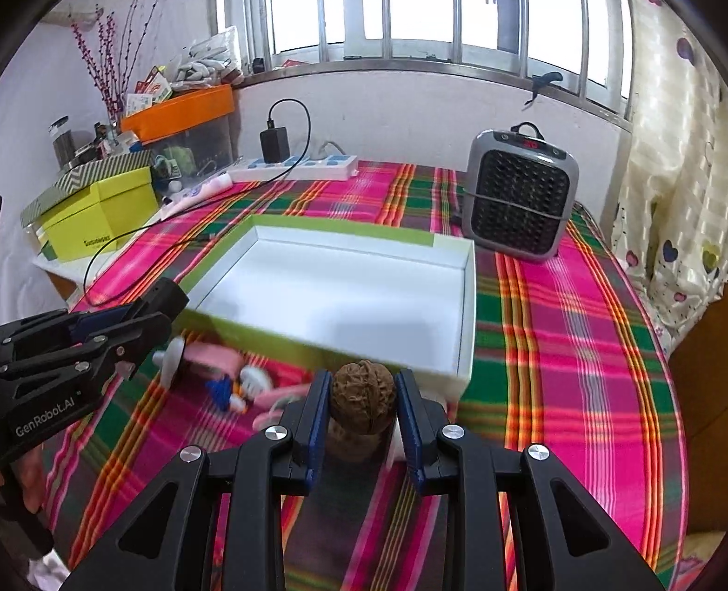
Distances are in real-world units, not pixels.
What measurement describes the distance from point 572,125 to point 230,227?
664 millimetres

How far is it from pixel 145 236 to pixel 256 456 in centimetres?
46.3

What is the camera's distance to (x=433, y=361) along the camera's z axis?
0.644 feet

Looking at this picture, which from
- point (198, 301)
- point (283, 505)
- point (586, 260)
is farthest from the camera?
point (586, 260)

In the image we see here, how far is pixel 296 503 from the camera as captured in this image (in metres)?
0.128

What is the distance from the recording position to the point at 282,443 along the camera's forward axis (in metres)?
0.071

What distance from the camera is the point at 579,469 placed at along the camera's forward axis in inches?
4.86

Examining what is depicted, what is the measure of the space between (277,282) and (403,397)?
0.648 ft

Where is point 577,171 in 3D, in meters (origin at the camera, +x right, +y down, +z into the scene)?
(0.206, -0.122, 0.200)

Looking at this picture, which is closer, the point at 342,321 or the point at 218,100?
the point at 342,321

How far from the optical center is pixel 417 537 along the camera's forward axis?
0.367 feet

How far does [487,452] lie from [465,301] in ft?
0.560

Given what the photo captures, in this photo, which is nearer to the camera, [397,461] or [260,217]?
[397,461]

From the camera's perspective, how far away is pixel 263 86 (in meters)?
0.502

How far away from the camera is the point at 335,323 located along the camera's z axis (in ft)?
0.740

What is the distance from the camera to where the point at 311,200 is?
387 mm

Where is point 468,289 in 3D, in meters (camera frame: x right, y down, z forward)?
(0.085, -0.005, 0.222)

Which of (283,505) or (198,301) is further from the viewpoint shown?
(198,301)

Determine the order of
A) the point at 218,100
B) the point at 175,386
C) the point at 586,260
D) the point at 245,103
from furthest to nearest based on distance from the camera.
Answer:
the point at 245,103 > the point at 218,100 > the point at 586,260 > the point at 175,386

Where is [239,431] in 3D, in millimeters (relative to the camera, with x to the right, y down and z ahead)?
(-81, 89, 160)

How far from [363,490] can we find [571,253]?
0.359m

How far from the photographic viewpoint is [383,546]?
0.109m

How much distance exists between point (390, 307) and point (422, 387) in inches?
3.38
